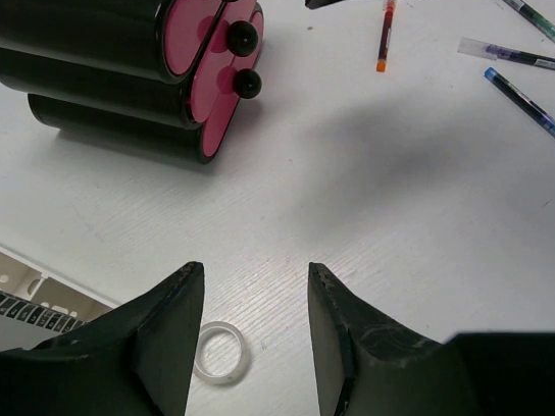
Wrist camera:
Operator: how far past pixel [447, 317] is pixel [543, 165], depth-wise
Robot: 0.056 m
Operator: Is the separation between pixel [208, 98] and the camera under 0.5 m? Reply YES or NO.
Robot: YES
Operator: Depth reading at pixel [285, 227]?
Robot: 0.392 m
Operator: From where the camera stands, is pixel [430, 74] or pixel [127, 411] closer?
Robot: Pixel [127, 411]
